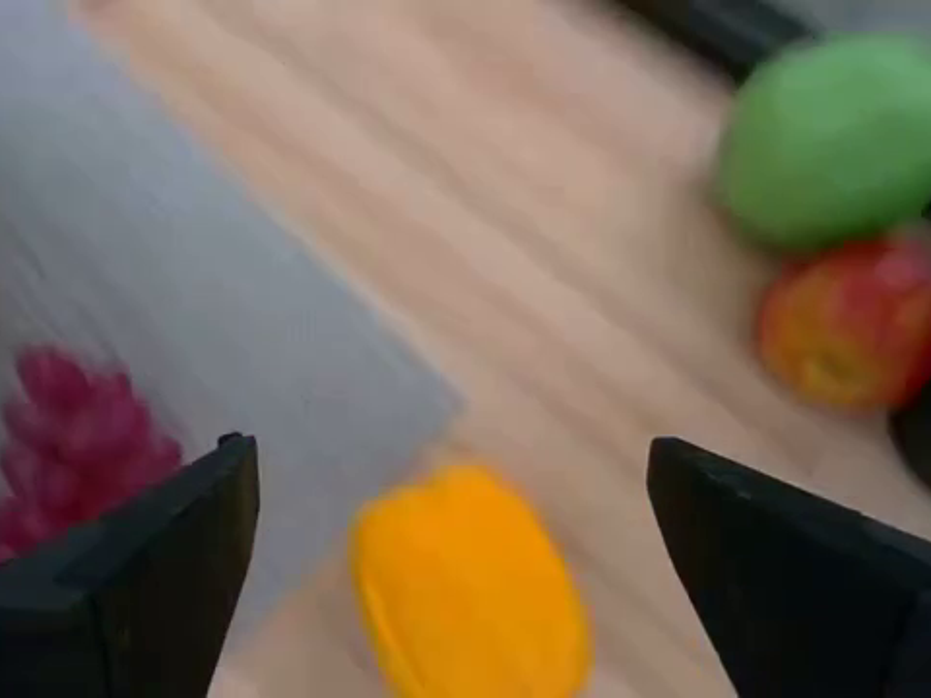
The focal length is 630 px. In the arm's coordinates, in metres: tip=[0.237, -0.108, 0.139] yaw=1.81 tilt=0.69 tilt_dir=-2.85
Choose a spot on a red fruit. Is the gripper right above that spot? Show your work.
Red fruit: at (53, 377)
Spot straight below the gripper: (452, 510)
Offset right in the picture: about -0.146 m
Offset up in the picture: about 0.048 m
Picture right, in the arm's axes = (cos(yaw), sin(yaw)) = (cos(1.81), sin(1.81)) = (-0.237, 0.972)
Picture up, in the arm's axes = (-sin(yaw), cos(yaw)) = (-0.972, -0.237)
Move = offset right * picture right + offset up * picture up = -0.146 * (-0.237, 0.972) + 0.048 * (-0.972, -0.237) = (-0.012, -0.153) m
New position = tip + move = (0.237, -0.108) + (-0.012, -0.153) = (0.225, -0.261) m
Distance to move = sqrt((-0.012)^2 + (-0.153)^2) = 0.153 m
Lined up (within 0.02 m)? 0.153 >= 0.02, so no
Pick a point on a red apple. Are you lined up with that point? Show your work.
Red apple: at (864, 309)
Spot straight below the gripper: (452, 510)
Offset right in the picture: about 0.145 m
Offset up in the picture: about 0.067 m
Picture right, in the arm's axes = (cos(yaw), sin(yaw)) = (cos(1.81), sin(1.81)) = (-0.237, 0.972)
Picture up, in the arm's axes = (-sin(yaw), cos(yaw)) = (-0.972, -0.237)
Move = offset right * picture right + offset up * picture up = 0.145 * (-0.237, 0.972) + 0.067 * (-0.972, -0.237) = (-0.099, 0.125) m
New position = tip + move = (0.237, -0.108) + (-0.099, 0.125) = (0.138, 0.017) m
Distance to move = sqrt((-0.099)^2 + 0.125^2) = 0.159 m
Lined up (within 0.02 m)? 0.159 >= 0.02, so no
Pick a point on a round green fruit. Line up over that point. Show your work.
Round green fruit: at (842, 148)
Spot straight below the gripper: (452, 510)
Offset right in the picture: about 0.145 m
Offset up in the picture: about 0.125 m
Picture right, in the arm's axes = (cos(yaw), sin(yaw)) = (cos(1.81), sin(1.81)) = (-0.237, 0.972)
Picture up, in the arm's axes = (-sin(yaw), cos(yaw)) = (-0.972, -0.237)
Move = offset right * picture right + offset up * picture up = 0.145 * (-0.237, 0.972) + 0.125 * (-0.972, -0.237) = (-0.156, 0.111) m
New position = tip + move = (0.237, -0.108) + (-0.156, 0.111) = (0.081, 0.003) m
Distance to move = sqrt((-0.156)^2 + 0.111^2) = 0.191 m
Lined up already (within 0.02 m)? 0.191 >= 0.02, so no
